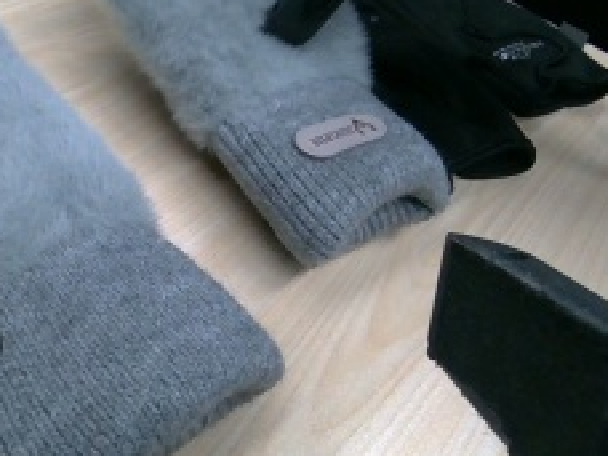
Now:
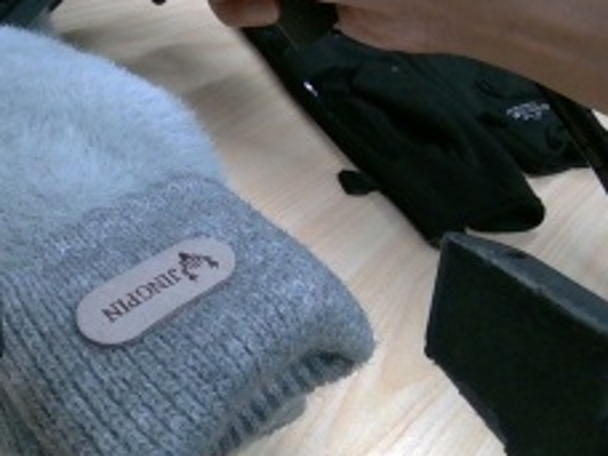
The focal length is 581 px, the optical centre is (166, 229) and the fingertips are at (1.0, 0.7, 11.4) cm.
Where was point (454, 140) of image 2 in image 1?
[438, 87]
